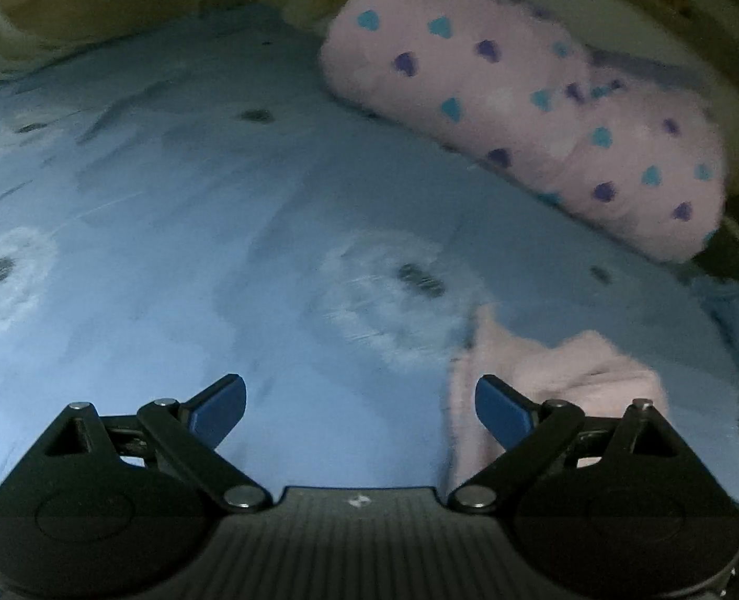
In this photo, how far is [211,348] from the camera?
25.3 cm

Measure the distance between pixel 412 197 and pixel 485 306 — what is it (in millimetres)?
197

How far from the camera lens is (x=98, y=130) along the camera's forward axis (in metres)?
0.389

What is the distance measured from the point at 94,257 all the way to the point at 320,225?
0.222 m

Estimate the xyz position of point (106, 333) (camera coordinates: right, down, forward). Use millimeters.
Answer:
(-185, 25, 229)

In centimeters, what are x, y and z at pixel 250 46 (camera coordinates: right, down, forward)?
(-32.5, -69.4, 86.7)

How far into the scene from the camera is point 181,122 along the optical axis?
0.465m

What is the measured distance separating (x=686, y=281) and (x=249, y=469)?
37.36 inches

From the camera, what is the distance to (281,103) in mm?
617

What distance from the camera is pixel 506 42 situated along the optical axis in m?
0.530

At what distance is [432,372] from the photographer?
29.5 cm

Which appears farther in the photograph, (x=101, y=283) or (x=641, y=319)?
(x=641, y=319)

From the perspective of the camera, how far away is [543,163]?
1.947 ft

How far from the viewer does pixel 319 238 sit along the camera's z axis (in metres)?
0.371

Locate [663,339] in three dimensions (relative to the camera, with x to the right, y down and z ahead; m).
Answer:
(0.444, 0.063, 0.462)

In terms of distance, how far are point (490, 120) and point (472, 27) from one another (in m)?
0.174

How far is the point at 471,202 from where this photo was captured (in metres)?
0.544

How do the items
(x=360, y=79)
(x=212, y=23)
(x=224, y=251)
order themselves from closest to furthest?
(x=224, y=251)
(x=360, y=79)
(x=212, y=23)

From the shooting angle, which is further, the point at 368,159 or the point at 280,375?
the point at 368,159

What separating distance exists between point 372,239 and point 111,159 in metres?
0.321

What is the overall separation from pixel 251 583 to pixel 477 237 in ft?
1.567

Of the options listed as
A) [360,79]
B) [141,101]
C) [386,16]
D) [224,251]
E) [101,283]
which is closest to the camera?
[101,283]

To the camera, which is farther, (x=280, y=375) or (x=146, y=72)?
(x=146, y=72)
